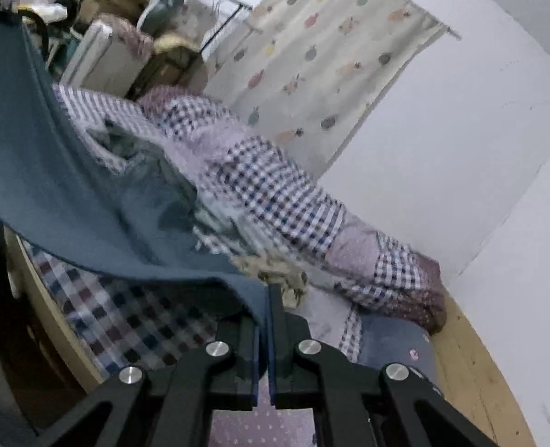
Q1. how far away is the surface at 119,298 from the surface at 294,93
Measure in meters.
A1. 1.60 m.

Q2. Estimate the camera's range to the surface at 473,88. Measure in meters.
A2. 1.29 m.

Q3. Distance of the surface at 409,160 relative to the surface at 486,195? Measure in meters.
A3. 0.56 m.

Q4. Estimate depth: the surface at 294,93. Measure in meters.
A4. 1.66 m.

